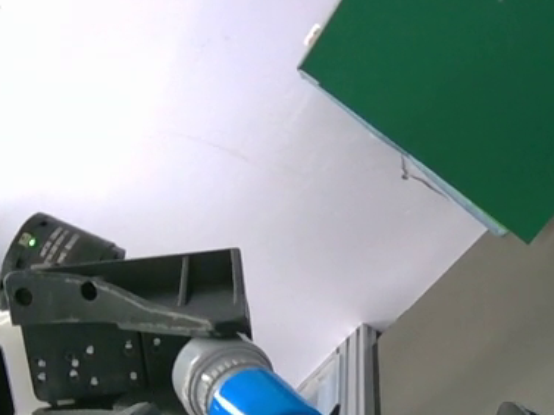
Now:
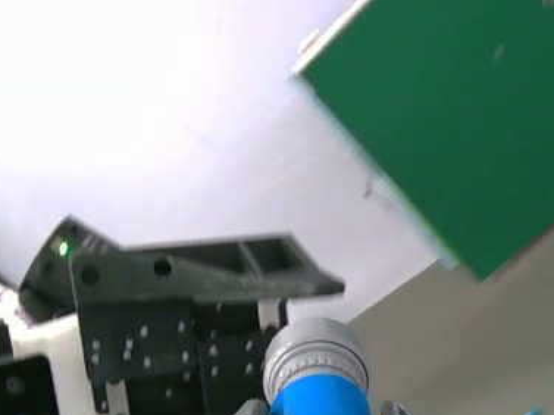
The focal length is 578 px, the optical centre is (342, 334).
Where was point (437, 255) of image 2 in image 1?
[485, 225]
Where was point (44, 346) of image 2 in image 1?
moved
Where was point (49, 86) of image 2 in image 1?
[89, 134]
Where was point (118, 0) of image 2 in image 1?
[131, 40]
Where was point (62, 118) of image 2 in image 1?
[106, 161]
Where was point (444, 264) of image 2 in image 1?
[493, 232]
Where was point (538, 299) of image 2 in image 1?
out of view
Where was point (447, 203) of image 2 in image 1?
[477, 167]
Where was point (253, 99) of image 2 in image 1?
[273, 105]
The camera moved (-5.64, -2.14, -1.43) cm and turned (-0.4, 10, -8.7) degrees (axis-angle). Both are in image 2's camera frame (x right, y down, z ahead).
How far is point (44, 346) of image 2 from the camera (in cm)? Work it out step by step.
Match in image 1: it moved, so can't triangulate
Depth ≈ 26.7 cm
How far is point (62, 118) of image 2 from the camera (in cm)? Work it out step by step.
Match in image 1: (106, 161)
Lens distortion: small
Corrected for the turn = (106, 161) rotated by (0.4, -10, 8.7) degrees = (11, 96)
Disparity in x = 11 - 62 = -51 px
Pixels from centre = 11 - 342 = -331 px
Depth = (focal length * move right - pixels from centre * move ahead) / disparity = (578 * (-5.64) - (-331) * (-1.43)) / (-51) = (-3259.92 - 473.33) / (-51) = -3733.25 / (-51) = 73.2 cm
